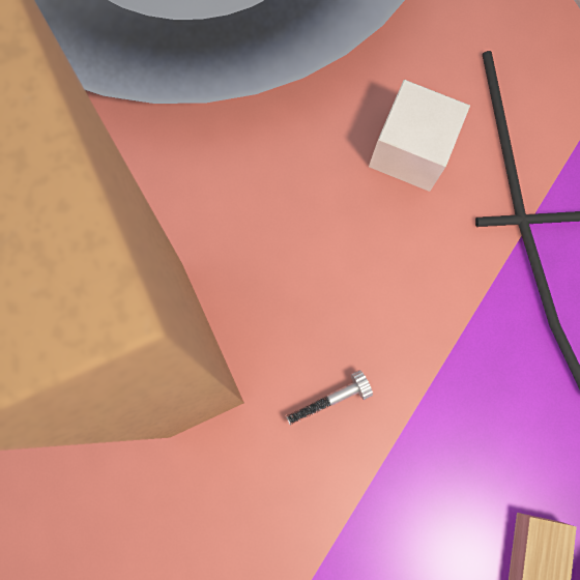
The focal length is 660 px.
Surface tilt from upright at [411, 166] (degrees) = 0
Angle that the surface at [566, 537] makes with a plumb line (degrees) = 90
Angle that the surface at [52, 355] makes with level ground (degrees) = 0
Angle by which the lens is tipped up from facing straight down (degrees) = 12
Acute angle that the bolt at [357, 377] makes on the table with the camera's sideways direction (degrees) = 26
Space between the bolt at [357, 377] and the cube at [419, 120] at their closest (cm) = 9
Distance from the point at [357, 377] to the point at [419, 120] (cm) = 11
